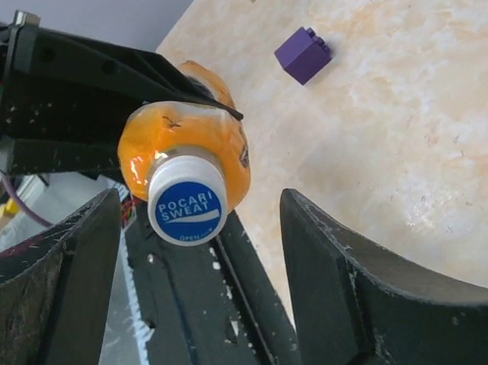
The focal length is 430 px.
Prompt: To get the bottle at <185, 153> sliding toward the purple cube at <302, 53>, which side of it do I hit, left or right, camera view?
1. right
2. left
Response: 2. left

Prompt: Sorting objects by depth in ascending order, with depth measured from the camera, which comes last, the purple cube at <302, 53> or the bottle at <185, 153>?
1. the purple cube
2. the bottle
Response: 1. the purple cube

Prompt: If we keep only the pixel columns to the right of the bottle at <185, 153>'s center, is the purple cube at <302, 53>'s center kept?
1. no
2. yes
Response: 2. yes

